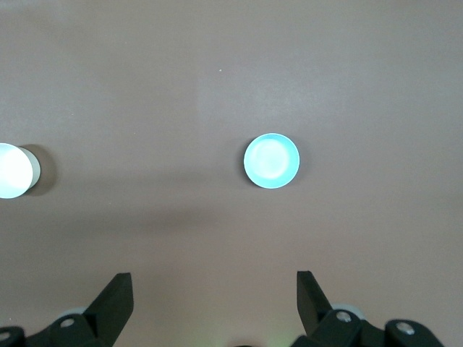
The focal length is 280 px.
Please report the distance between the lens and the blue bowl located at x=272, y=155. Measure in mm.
roughly 626 mm

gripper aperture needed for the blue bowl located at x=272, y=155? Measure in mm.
roughly 120 mm

